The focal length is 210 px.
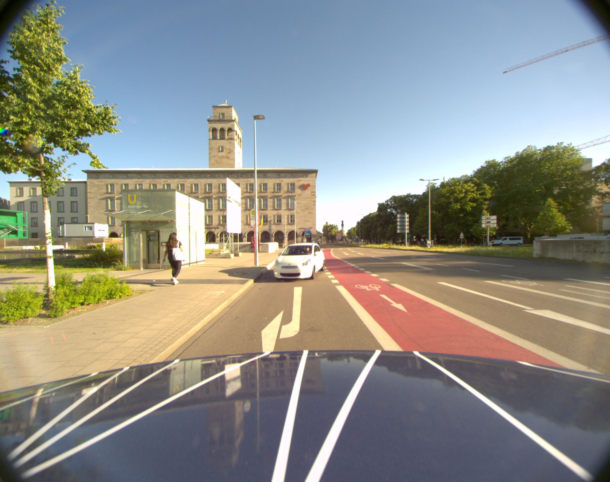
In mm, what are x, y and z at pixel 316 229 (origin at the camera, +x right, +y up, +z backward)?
(2661, 3750, -56171)

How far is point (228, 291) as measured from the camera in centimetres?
690

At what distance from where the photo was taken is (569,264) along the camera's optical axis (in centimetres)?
1064

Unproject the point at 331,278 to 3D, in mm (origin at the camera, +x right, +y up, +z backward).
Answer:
(1109, -1551, -9549)

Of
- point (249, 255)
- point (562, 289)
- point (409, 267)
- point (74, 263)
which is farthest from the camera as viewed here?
point (249, 255)

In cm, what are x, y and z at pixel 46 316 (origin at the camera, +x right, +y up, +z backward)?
(-551, -156, -455)

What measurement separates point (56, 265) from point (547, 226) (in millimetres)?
46698

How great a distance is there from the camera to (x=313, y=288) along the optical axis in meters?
7.68

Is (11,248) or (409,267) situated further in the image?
(11,248)

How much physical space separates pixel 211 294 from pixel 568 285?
11283 millimetres

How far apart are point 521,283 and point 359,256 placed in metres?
13.7

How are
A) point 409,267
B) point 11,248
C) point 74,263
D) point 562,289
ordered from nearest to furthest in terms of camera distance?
1. point 562,289
2. point 409,267
3. point 74,263
4. point 11,248

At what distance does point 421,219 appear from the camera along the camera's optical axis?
5433 centimetres

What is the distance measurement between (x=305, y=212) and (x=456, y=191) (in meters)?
36.8

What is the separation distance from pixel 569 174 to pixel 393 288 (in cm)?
7810

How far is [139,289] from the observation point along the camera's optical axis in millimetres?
7116

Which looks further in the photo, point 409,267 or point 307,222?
point 307,222

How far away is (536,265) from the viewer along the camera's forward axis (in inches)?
435

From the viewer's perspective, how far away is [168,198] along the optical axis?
1125 centimetres

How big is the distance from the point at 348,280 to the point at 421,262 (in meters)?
8.00

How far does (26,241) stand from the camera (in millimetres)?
42515

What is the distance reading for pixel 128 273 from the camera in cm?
1087

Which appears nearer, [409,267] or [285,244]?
[409,267]
